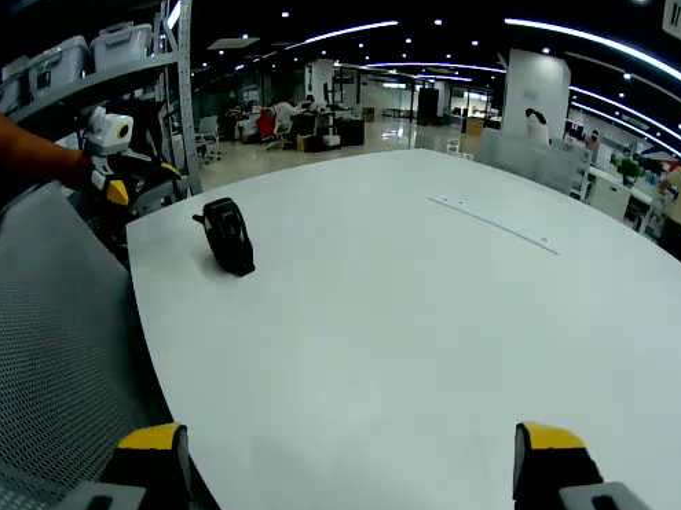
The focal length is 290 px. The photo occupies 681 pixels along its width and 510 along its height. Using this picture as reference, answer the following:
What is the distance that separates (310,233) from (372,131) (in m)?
5.325

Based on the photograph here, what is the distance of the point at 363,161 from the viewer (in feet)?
3.008

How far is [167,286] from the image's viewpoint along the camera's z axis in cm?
34.6

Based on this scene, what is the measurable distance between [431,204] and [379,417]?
18.88 inches

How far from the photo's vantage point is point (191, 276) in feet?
1.190

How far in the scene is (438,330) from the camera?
27.3 centimetres

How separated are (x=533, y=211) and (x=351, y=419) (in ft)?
2.174

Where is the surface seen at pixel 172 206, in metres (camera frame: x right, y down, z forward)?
(-0.410, -0.129, 0.624)

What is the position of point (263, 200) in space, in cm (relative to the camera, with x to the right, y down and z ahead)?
(-16.5, -12.1, 60.6)

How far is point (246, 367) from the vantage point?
0.237 m

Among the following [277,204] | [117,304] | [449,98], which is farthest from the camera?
[449,98]

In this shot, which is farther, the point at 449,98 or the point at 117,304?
the point at 449,98

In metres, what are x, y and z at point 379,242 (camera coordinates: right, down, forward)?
(0.057, -0.019, 0.432)

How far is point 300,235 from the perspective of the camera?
17.85 inches

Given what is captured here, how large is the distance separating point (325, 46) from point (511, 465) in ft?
23.843

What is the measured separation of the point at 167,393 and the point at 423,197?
0.590m

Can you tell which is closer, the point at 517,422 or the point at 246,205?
the point at 517,422

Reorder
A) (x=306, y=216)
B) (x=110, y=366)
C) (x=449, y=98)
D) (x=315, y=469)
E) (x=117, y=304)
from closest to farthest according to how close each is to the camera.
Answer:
(x=315, y=469) < (x=110, y=366) < (x=117, y=304) < (x=306, y=216) < (x=449, y=98)

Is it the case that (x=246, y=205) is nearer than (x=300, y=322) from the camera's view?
No

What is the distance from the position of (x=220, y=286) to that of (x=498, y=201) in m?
0.633

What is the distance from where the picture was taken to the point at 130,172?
394 mm

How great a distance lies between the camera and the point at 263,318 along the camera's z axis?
292mm

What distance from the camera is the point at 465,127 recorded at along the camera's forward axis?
203.99 inches
